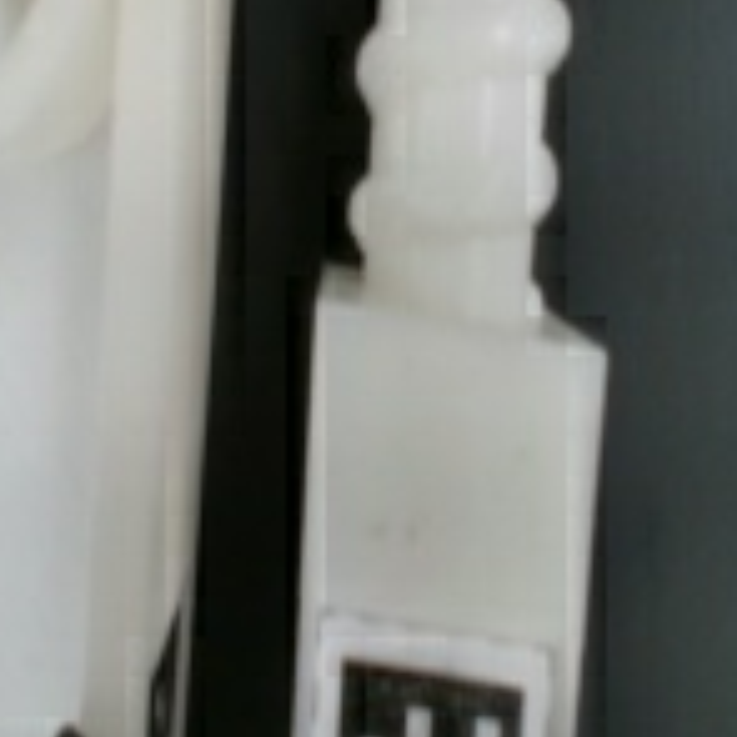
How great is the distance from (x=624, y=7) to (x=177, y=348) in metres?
0.066

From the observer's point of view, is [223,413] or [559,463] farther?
[223,413]

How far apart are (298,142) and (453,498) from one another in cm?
4.1

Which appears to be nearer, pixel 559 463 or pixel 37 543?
pixel 559 463

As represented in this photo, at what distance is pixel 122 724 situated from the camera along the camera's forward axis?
0.081m

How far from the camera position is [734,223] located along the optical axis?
0.112 m

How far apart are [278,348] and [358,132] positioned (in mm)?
20

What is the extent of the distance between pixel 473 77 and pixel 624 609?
54 mm

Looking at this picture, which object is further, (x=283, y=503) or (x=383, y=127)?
(x=283, y=503)

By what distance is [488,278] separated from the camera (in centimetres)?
8.9

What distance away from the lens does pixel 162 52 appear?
8.1 centimetres

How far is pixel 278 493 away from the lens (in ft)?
0.370

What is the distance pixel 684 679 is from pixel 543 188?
0.173ft

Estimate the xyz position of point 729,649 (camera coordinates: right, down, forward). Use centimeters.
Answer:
(5.3, 2.3, 11.7)

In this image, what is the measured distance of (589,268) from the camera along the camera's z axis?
112 millimetres

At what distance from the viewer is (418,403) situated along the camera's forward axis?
0.082 metres

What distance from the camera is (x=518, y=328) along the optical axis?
0.088 meters

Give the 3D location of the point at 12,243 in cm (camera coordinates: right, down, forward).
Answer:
(-4.8, -1.0, 10.8)

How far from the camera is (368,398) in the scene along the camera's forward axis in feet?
0.268

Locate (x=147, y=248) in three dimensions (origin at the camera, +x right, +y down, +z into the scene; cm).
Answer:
(-2.3, -0.7, 8.2)

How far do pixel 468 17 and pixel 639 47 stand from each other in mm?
34
